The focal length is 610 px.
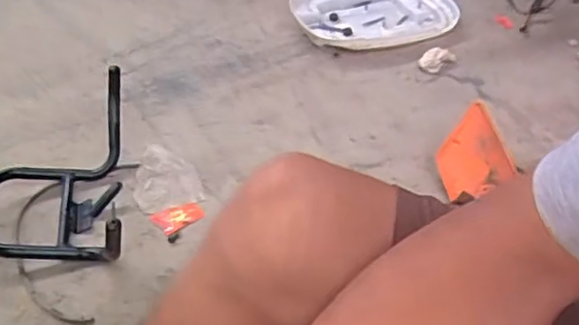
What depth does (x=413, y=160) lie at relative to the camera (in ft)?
3.321

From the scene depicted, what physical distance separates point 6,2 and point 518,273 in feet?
4.791

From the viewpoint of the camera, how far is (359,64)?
1272 millimetres

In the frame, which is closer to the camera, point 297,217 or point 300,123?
point 297,217

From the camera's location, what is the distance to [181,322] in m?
0.476

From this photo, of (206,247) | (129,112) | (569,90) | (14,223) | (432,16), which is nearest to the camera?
(206,247)

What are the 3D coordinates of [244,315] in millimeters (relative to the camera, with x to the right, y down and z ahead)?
(-32, 111, 443)

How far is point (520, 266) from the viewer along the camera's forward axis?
296 mm

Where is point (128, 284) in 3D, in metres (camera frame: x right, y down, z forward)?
(-0.218, 0.166, 0.828)

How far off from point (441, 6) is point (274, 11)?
395 millimetres

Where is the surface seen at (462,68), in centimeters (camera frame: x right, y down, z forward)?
(36.5, -19.8, 128.4)

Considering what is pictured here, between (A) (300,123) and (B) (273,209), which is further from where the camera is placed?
(A) (300,123)

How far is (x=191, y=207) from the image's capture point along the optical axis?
940mm

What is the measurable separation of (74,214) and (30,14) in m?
0.680

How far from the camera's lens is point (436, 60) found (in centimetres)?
126.8

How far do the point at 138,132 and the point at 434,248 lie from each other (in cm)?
82.0

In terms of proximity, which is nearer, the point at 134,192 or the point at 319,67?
the point at 134,192

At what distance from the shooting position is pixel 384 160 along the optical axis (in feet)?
3.370

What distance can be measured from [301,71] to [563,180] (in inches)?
39.12

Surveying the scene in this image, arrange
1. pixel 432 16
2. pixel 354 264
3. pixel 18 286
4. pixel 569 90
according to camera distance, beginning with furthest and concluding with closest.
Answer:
1. pixel 432 16
2. pixel 569 90
3. pixel 18 286
4. pixel 354 264

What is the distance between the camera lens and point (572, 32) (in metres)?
1.435

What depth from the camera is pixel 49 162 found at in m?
1.026

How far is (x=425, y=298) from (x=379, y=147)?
766mm
